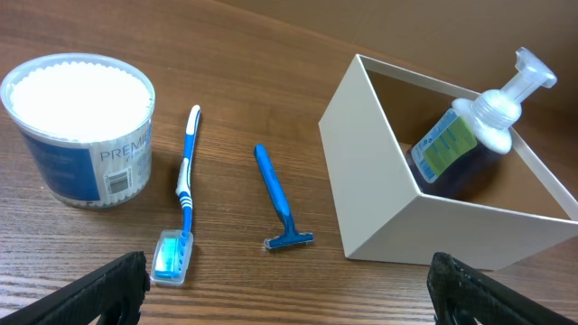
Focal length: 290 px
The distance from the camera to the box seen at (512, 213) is 21.5 cm.
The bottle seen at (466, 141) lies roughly 28.7 cm from the fingertips.
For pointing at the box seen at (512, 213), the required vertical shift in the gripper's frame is down.
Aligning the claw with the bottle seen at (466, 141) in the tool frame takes 18.6 cm to the right and 4.2 cm down.
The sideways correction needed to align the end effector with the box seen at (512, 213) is 16.6 cm to the right.
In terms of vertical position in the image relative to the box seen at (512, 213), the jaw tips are further down.
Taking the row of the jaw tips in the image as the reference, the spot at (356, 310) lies below it.
